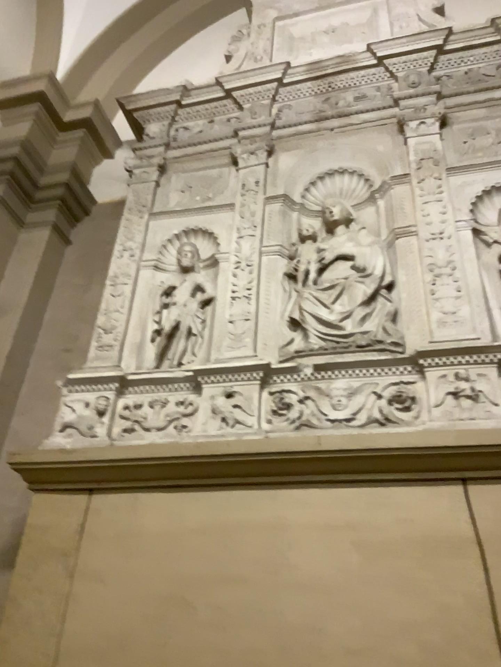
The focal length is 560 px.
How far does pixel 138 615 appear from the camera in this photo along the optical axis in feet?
5.40

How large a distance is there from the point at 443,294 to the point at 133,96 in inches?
84.4

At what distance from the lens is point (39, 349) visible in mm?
2617

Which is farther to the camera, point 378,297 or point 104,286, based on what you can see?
point 104,286

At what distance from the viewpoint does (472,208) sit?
2254 mm

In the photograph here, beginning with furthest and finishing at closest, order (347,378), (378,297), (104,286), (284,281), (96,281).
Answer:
(96,281) → (104,286) → (284,281) → (378,297) → (347,378)

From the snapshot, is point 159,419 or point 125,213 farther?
point 125,213

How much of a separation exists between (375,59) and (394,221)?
3.36 feet

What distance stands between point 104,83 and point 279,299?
7.38ft

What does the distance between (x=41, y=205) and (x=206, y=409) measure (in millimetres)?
1594

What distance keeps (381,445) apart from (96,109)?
2.58 m

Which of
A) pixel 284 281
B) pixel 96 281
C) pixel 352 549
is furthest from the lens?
pixel 96 281

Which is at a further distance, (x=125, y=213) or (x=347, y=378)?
(x=125, y=213)

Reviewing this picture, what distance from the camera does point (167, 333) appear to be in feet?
7.60

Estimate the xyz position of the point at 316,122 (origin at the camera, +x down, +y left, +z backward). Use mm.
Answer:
(-1044, -320, -2793)

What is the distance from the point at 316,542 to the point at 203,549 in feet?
1.13

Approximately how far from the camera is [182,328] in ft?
7.56

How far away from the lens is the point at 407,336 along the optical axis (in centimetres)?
199

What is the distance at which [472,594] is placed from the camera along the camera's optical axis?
57.7 inches

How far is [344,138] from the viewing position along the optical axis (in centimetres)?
270

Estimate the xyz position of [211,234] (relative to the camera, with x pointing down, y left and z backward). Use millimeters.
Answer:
(-446, 184, -2564)

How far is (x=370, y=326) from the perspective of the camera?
2.05 metres

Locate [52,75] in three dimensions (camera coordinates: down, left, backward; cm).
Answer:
(-155, 120, -338)
